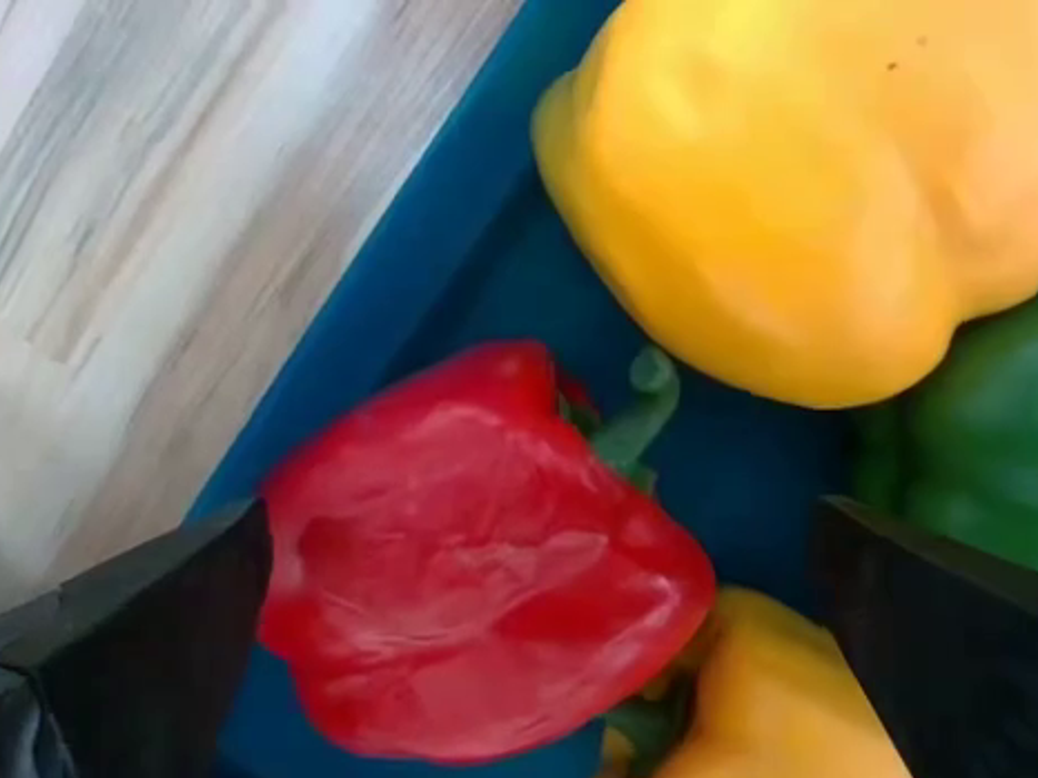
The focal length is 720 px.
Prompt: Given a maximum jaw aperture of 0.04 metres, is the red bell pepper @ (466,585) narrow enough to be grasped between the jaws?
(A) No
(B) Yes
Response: A

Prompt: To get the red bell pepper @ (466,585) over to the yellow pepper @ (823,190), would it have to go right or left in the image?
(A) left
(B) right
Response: B

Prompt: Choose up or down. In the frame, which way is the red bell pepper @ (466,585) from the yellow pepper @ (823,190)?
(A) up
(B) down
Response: B

